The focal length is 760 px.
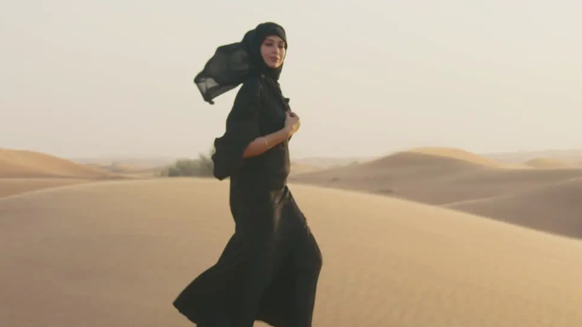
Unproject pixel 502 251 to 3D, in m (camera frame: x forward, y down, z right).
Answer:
(7.94, 0.93, 2.23)

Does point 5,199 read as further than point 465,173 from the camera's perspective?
No

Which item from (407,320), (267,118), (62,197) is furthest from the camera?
(62,197)

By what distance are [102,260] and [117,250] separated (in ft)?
0.90

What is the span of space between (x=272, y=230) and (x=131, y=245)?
3.08 m

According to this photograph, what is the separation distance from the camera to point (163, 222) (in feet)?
25.5

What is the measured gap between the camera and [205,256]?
6683 mm

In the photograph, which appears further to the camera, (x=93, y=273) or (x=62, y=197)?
(x=62, y=197)

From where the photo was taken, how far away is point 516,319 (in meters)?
5.51

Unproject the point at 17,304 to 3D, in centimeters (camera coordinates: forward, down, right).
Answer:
(564, 103, -199)

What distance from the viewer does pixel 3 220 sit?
28.3 feet

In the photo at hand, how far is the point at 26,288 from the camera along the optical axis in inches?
233

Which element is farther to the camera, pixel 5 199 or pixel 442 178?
pixel 442 178

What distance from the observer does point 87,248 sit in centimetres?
681

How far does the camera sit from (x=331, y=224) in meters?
8.34

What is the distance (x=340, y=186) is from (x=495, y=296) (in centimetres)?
2564

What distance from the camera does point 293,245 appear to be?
4262 millimetres

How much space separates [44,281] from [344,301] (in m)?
2.35

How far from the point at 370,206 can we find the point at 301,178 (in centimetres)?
2846

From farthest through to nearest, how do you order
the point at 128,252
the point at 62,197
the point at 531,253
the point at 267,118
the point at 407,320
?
1. the point at 62,197
2. the point at 531,253
3. the point at 128,252
4. the point at 407,320
5. the point at 267,118

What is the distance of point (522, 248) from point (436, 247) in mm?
1243

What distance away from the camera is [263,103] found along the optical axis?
415cm

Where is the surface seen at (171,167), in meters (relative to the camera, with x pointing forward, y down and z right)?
(33.20, 0.19, -5.18)
